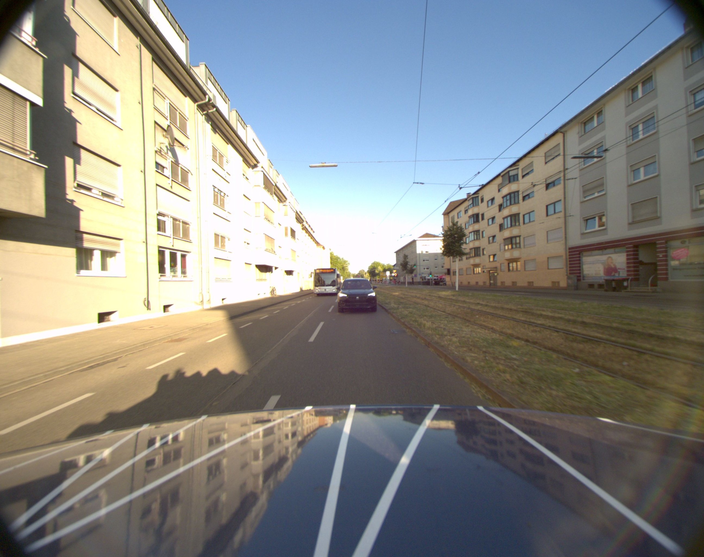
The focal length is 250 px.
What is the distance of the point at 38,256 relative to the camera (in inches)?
260

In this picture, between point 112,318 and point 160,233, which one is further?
point 160,233

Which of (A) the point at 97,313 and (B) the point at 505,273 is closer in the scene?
(A) the point at 97,313

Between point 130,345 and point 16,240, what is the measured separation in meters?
3.68

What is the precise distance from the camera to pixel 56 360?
17.5ft

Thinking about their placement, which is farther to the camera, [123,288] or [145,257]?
[145,257]

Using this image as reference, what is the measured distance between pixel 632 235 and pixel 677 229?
2.57 metres

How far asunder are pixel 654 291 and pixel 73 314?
98.1 feet

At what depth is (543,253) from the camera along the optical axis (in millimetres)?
26837

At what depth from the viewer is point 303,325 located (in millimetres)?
9165

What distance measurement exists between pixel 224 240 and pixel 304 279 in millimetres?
28443

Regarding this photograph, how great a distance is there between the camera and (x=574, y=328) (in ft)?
23.1

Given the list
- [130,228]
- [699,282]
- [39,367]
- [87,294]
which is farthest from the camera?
[699,282]

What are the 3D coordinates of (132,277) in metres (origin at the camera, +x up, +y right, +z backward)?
(0.13, -8.39, -9.37)

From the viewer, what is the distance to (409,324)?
321 inches

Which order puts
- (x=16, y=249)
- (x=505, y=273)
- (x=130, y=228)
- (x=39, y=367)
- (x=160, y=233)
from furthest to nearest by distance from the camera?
(x=505, y=273), (x=160, y=233), (x=130, y=228), (x=16, y=249), (x=39, y=367)

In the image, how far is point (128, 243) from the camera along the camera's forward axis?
927 cm

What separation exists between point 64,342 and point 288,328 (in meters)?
6.00

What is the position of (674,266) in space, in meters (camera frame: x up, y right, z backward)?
(0.93, 20.91, -16.12)

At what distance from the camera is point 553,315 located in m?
9.50

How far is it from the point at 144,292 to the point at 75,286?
2.40m

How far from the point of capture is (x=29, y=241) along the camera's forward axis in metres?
6.42

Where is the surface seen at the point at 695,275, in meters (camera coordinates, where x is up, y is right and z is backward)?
(0.36, 20.58, -14.88)
